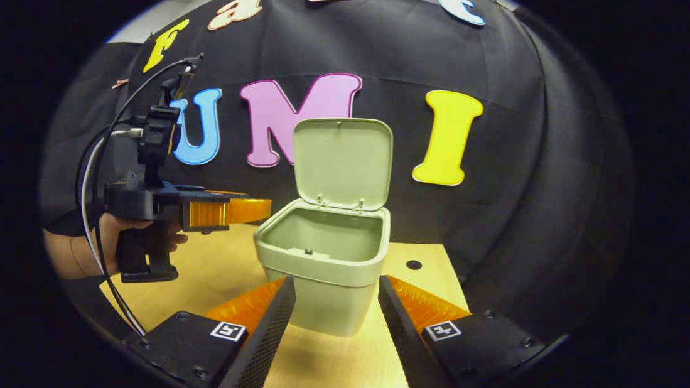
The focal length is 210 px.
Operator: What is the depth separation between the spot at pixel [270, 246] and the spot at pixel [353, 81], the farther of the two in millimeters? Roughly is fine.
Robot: The spot at pixel [353, 81] is more remote from the camera than the spot at pixel [270, 246] by 161 millimeters.
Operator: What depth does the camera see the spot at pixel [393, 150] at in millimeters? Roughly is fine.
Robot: The range from the camera to the spot at pixel [393, 150] is 512 millimeters.
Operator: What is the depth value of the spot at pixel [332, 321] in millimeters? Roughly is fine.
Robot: The distance between the lens and the spot at pixel [332, 321] is 302 millimeters.
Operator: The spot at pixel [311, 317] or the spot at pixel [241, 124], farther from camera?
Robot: Between the spot at pixel [311, 317] and the spot at pixel [241, 124], the more distant from the lens is the spot at pixel [241, 124].
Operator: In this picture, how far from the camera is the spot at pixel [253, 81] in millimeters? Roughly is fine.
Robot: The distance from the camera to the spot at pixel [253, 81] comes out to 443 millimeters.
